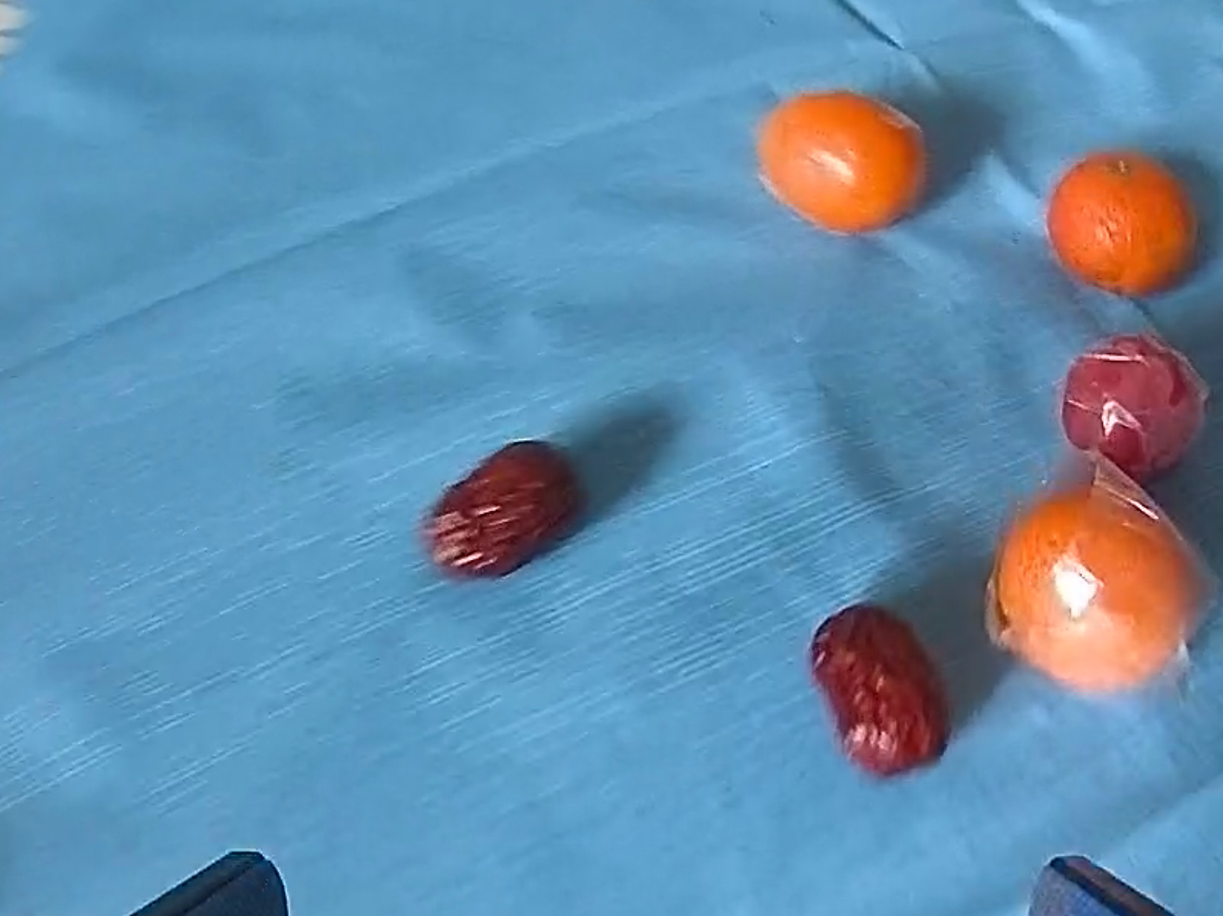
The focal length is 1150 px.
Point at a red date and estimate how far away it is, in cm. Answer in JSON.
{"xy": [878, 689], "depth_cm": 19.8}
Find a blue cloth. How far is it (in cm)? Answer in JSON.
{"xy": [85, 487], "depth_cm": 23.8}
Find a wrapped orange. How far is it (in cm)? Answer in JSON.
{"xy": [1101, 589], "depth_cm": 19.1}
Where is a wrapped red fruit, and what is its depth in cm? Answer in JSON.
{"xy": [1134, 405], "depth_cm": 21.8}
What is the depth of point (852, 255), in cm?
26.6
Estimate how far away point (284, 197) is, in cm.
27.9
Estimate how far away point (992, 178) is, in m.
0.280
